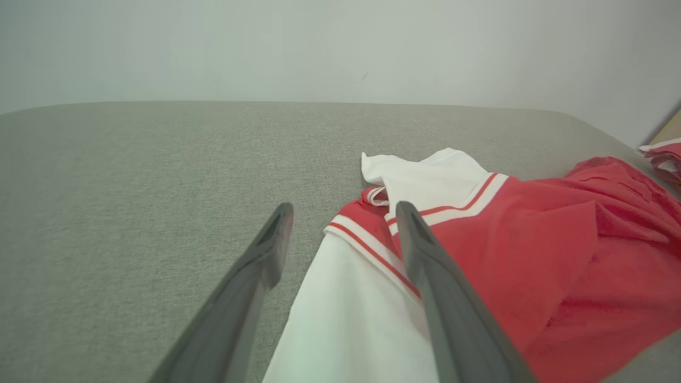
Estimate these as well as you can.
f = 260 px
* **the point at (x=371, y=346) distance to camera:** 5.5 inches
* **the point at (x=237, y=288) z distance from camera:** 2.8 inches
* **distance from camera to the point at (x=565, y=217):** 7.0 inches
